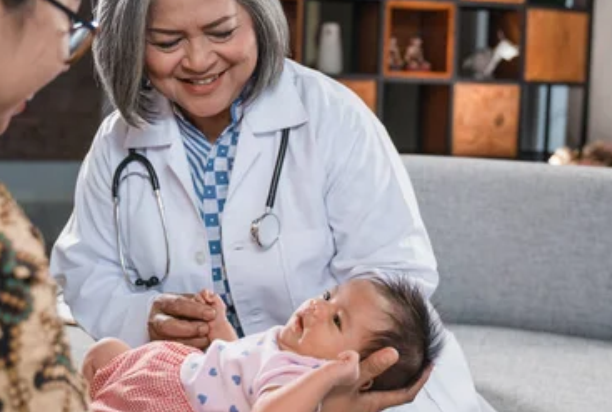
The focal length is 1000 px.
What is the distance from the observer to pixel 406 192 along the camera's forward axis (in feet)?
5.76

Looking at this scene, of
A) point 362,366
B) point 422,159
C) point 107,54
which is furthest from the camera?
point 422,159

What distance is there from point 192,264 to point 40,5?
92cm

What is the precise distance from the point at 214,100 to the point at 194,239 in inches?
9.6

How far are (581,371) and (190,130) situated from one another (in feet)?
3.10

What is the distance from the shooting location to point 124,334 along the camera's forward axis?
172 centimetres

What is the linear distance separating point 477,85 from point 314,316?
134 inches

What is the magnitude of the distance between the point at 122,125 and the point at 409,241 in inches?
22.1

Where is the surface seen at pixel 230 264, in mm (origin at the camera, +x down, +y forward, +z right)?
(99, 1712, -128)

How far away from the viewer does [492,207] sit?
7.60 feet

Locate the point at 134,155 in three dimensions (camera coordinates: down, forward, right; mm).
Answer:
(-89, 1770, -305)

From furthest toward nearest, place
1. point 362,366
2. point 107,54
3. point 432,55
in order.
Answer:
point 432,55, point 107,54, point 362,366

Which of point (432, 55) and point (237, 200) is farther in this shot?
point (432, 55)

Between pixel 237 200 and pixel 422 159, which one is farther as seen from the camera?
pixel 422 159

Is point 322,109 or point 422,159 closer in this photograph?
point 322,109

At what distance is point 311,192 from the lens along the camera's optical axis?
1.74 m

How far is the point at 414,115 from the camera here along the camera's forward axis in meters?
5.29

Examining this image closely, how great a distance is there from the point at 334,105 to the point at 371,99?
2733 mm

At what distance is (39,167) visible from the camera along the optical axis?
619 cm

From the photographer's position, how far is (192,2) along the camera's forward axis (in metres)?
1.63

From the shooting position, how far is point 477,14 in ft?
17.0

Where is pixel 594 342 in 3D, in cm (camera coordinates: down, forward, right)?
(31, 227, 65)

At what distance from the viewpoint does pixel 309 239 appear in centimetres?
174
